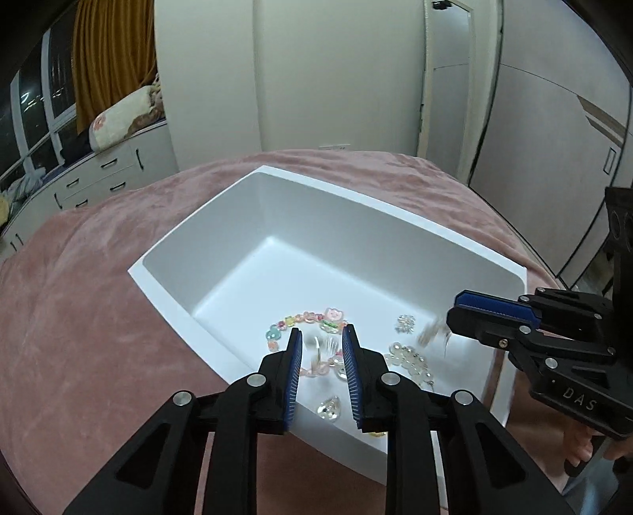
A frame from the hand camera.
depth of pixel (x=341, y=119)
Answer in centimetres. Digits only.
99.0
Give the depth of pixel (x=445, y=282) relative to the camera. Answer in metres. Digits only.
0.199
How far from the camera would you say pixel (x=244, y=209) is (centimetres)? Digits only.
25.7
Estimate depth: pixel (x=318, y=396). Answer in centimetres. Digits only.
19.1
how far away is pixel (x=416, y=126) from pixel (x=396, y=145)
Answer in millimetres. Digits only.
168
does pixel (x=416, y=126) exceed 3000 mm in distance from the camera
No
